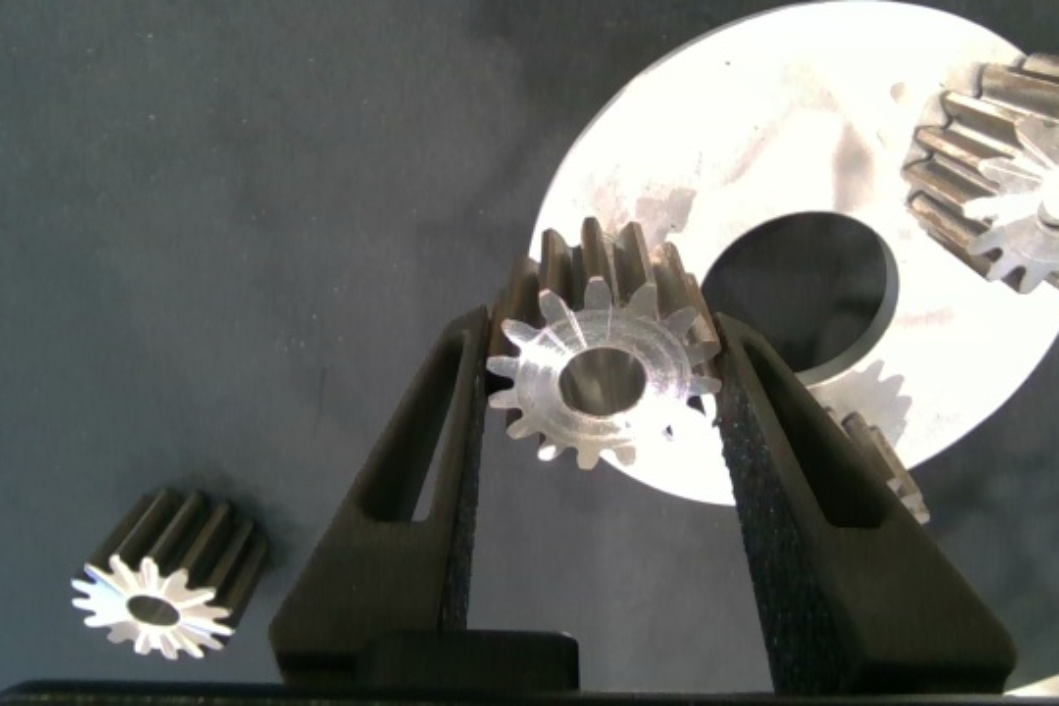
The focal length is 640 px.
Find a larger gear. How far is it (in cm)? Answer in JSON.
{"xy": [1044, 175], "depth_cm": 12.2}
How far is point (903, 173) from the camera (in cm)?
14.9
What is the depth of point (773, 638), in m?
0.09
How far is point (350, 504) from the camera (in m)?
0.08
